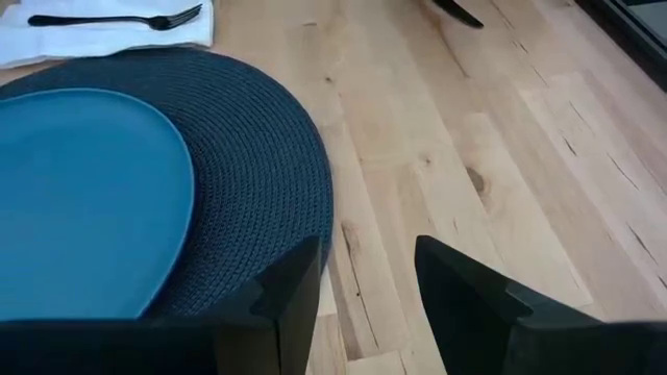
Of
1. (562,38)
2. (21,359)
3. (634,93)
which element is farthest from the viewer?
(562,38)

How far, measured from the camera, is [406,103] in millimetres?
327

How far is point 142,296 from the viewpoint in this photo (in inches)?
8.83

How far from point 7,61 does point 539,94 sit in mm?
553

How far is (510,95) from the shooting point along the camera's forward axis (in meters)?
0.33

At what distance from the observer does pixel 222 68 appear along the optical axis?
350mm

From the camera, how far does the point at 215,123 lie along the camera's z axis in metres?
0.31

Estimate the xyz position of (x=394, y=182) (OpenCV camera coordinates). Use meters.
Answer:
(0.049, -0.005, 0.282)

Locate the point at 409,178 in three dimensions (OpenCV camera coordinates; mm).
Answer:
(62, -9, 284)

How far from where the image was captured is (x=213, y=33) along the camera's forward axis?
38.5 centimetres

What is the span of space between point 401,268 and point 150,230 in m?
0.19

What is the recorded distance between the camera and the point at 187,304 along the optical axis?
23.2cm

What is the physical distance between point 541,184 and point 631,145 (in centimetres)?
10.2

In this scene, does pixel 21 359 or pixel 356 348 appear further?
pixel 356 348

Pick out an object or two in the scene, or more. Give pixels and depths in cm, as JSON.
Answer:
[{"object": "navy round woven mat", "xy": [255, 156], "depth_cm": 29.4}]

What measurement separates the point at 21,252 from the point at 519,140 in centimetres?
41.7

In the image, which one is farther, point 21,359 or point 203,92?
point 203,92

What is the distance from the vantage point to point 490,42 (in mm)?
373
